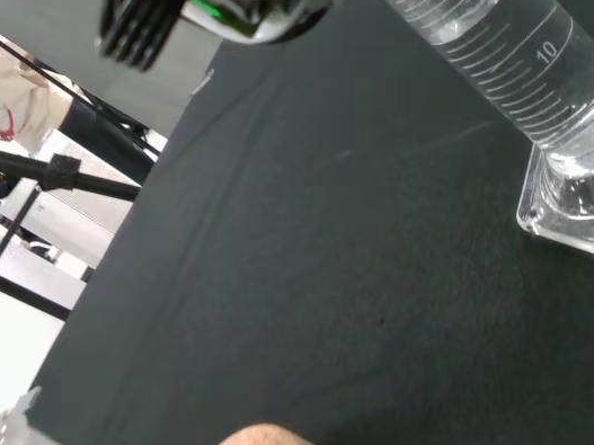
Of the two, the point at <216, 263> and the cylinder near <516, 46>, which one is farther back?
The point at <216, 263> is the farther one.
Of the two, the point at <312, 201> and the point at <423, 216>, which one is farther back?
The point at <312, 201> is the farther one.
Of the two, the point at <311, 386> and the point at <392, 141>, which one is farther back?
The point at <392, 141> is the farther one.
